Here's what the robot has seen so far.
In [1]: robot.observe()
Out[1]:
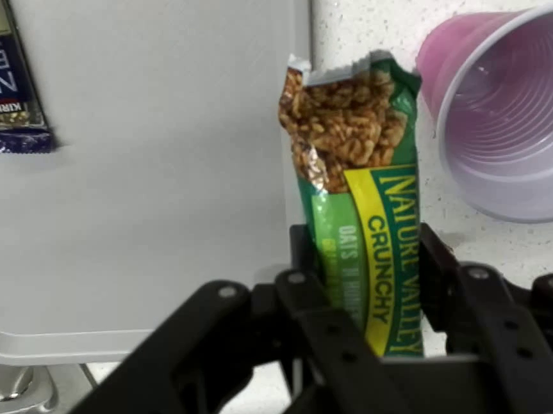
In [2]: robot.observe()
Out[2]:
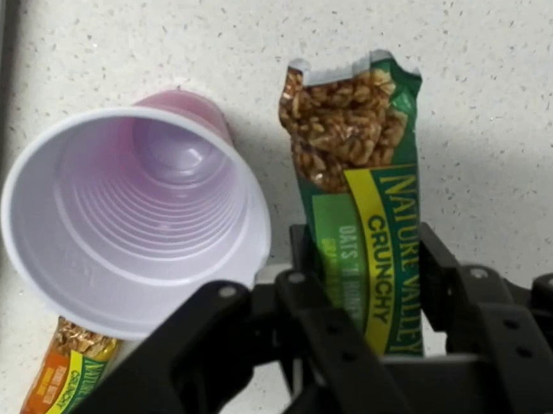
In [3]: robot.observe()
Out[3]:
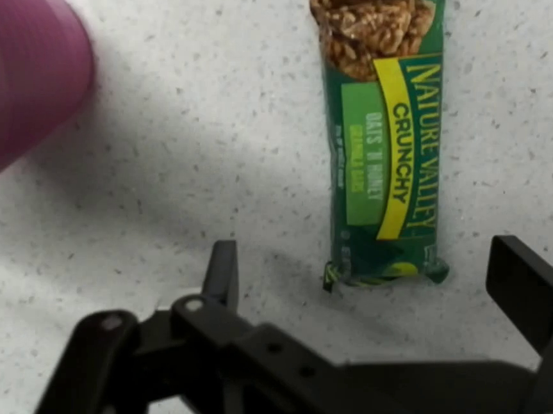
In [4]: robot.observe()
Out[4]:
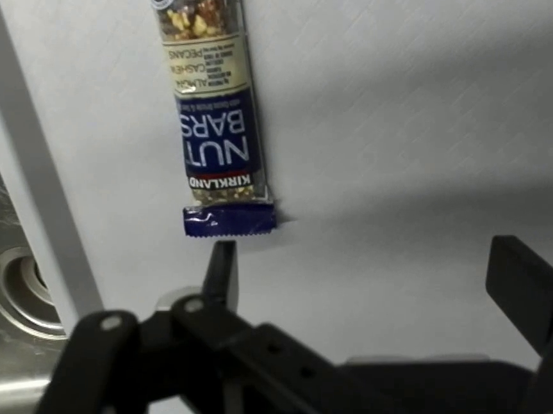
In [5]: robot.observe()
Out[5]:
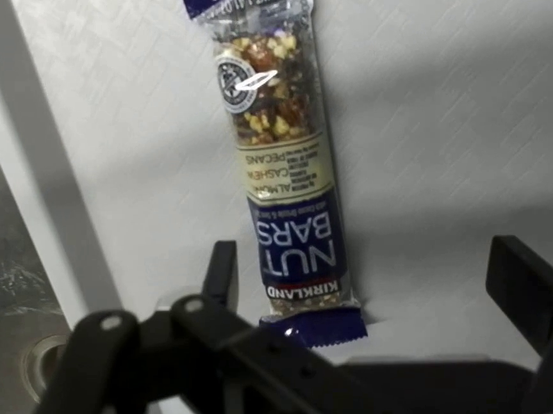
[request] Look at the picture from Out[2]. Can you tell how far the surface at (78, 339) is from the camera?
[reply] 29.5 cm
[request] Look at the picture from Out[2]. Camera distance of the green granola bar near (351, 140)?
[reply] 14.0 cm
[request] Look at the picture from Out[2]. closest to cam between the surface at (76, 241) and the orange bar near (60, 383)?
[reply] the surface at (76, 241)
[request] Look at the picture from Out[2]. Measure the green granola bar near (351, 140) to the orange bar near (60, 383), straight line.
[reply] 26.9 cm
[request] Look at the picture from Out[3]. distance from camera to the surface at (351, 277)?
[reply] 18.6 cm
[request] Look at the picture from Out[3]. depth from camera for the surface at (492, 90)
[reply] 17.8 cm
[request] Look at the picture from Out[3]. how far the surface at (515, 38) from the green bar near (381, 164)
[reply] 6.9 cm
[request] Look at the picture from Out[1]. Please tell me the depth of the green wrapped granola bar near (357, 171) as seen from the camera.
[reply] 14.2 cm
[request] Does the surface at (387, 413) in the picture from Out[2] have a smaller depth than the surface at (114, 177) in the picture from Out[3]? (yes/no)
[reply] yes
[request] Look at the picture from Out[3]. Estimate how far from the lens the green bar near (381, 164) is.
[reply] 16.5 cm
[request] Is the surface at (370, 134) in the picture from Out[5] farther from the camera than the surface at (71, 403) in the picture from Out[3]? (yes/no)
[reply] yes
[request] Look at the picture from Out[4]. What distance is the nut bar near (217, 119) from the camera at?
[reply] 20.6 cm
